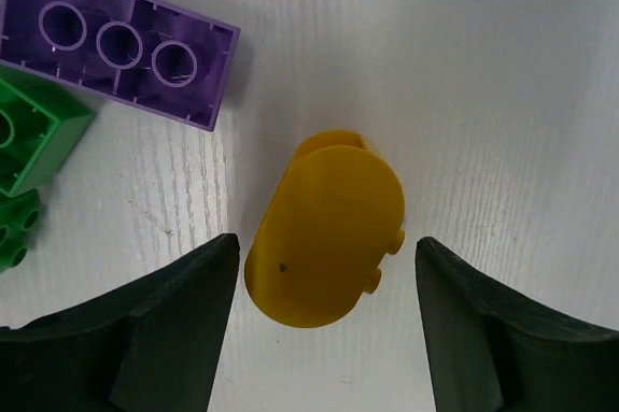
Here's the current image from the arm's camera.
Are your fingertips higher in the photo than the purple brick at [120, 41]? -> No
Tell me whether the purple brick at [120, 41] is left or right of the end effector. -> Left
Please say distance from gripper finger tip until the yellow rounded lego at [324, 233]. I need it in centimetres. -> 2.2 cm
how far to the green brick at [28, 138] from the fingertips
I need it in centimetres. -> 10.0 cm
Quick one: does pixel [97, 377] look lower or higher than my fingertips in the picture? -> Lower
